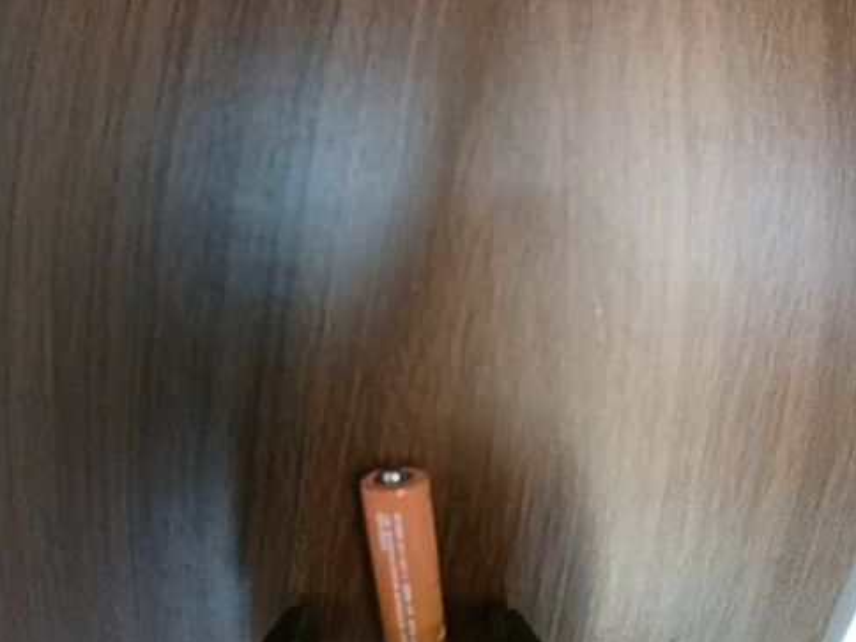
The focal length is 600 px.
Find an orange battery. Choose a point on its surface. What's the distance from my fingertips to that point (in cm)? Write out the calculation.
Where the fingertips would meet: pixel (401, 636), depth ≈ 9.3 cm
Orange battery: pixel (393, 494), depth ≈ 8.5 cm
Ahead = object depth - fingertip depth = 8.5 - 9.3 = -0.8 cm
Right of the fingertips ≈ -0.1 cm
Down from the fingertips ≈ -2.9 cm
Straight-line distance = √(ahead² + right² + down²) = √((-0.8)² + (-0.1)² + (-2.9)²) = 3.0 cm
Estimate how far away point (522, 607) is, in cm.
9.4
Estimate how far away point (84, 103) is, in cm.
8.8
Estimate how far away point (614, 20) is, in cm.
8.1
